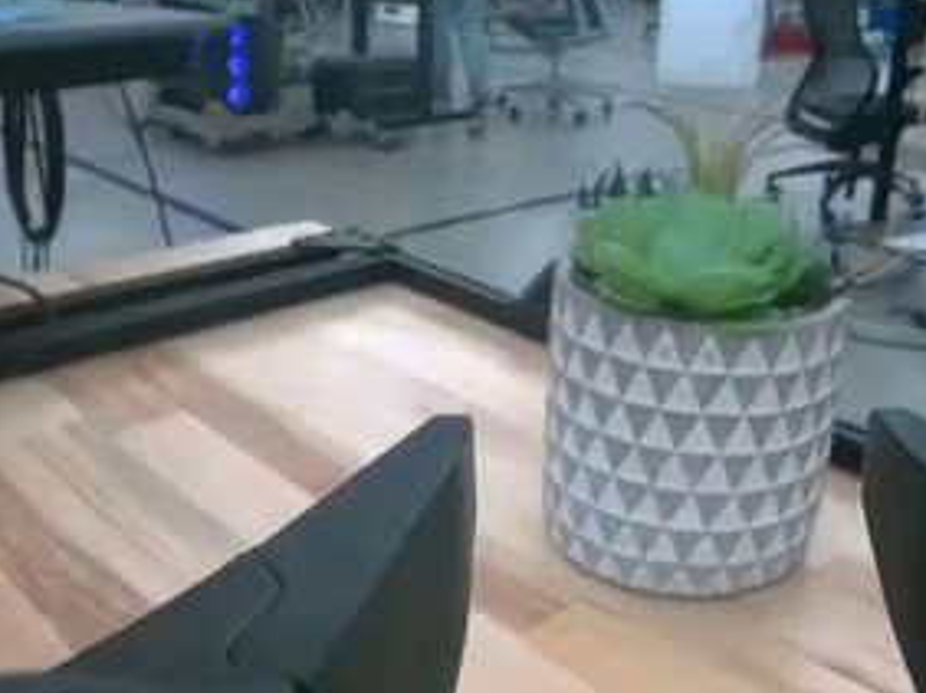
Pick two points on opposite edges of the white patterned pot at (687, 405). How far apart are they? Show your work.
Real span ≈ 12.3 cm
Edges: (546, 419), (826, 459)
Apparent span = √((826 - 546)² + (459 - 419)²) = 283 px
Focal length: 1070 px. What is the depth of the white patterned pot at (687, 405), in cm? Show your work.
Distance from the camera = focal length × real span / apparent span = 1070 × 12.3 / 283 = 46.5 cm
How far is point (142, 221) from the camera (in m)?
3.800
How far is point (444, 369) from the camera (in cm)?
68.4
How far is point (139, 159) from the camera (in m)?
4.610
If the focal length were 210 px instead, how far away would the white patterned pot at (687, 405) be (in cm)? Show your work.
Distance from the camera = focal length × real span / apparent span = 210 × 12.3 / 283 = 9.1 cm
